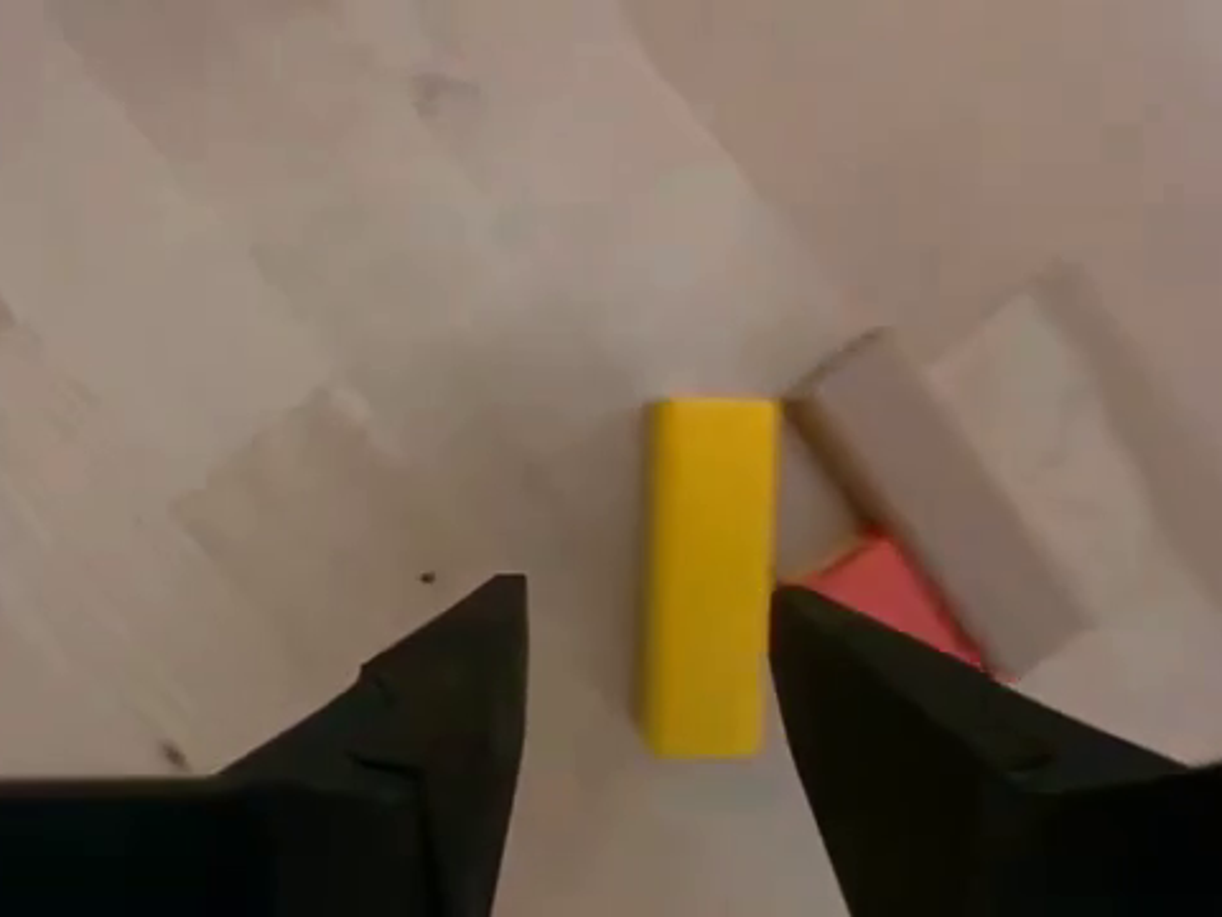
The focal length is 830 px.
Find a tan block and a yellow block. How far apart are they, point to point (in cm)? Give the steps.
Tan block: at (935, 500), depth ~ 16.4 cm
Yellow block: at (709, 566), depth ~ 16.4 cm
Gap in the image plane ~ 4.7 cm
Depth gap = 16.4 - 16.4 = 0.0 cm
Distance = sqrt(gap in the image plane**2 + depth gap**2) = sqrt(4.7**2 + 0.0**2) = 4.7 cm
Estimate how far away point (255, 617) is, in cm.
17.3
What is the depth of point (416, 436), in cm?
17.2
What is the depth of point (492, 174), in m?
0.17
